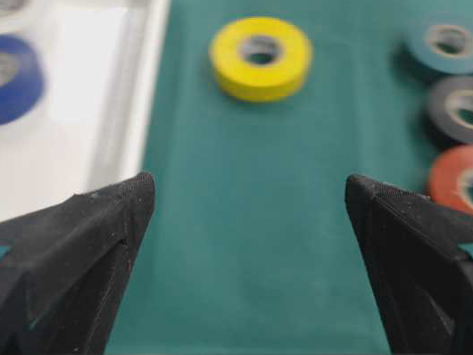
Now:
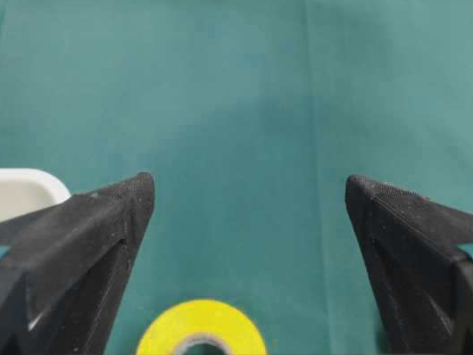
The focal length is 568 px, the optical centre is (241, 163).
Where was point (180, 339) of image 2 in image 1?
[241, 36]
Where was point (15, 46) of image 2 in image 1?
out of view
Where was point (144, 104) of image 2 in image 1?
out of view
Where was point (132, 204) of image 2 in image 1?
on the gripper
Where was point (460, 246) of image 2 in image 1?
on the gripper
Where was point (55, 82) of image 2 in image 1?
out of view
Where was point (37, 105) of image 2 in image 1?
out of view
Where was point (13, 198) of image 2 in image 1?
out of view
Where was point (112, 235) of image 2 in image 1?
on the gripper
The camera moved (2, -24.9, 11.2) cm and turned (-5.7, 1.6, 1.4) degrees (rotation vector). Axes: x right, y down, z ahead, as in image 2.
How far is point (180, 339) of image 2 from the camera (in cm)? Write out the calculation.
In image 1: (241, 36)
Lens distortion: small
With the camera's turn undone = (241, 36) rotated by (5.7, -1.6, -1.4) degrees = (221, -25)
Shift in y = -25 − 339 = -364 px
Pixels from centre = -25 − 163 = -188 px
Depth = (focal length × move down − pixels from centre × move ahead) / shift = (568 × (-24.9) − (-188) × 11.2) / (-364) = (-14143.2 − (-2105.6)) / (-364) = -12037.6 / (-364) = 33.1 cm
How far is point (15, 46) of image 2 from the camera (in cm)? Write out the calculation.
In image 1: out of view, so can't triangulate
Depth by eye ≈ 44.4 cm
